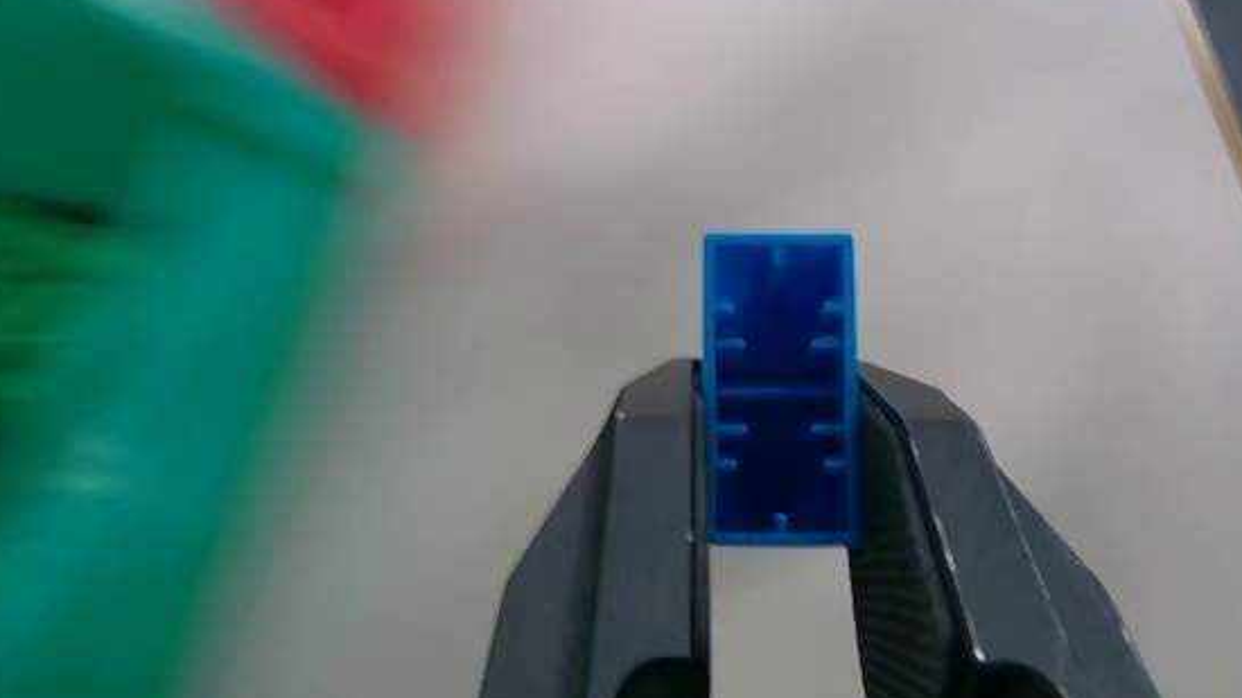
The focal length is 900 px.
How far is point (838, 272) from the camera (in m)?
0.092
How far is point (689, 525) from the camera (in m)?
0.066
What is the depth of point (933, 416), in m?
0.080
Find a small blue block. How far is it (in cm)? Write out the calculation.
Position in the image: (780, 315)
Edges: (703, 389), (856, 389)
Apparent size = 856 − 703 = 153 px
Actual size ≈ 1.5 cm
Depth = focal length × actual size ÷ apparent size = 900 × 1.5 ÷ 153 = 8.8 cm
